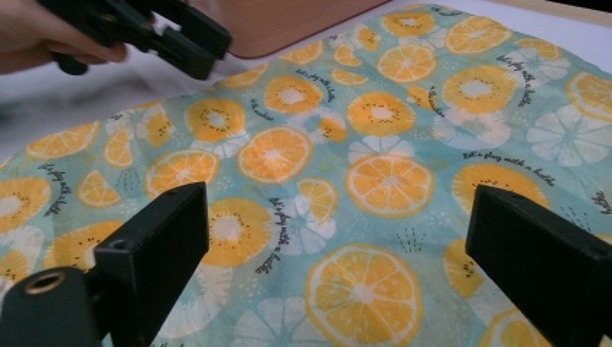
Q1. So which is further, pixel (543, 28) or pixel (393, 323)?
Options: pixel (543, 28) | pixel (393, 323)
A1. pixel (543, 28)

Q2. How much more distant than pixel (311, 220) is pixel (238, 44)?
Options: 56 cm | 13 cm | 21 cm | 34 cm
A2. 13 cm

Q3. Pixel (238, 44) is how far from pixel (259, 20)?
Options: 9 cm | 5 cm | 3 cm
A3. 3 cm

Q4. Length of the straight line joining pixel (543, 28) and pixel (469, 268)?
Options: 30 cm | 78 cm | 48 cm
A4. 30 cm

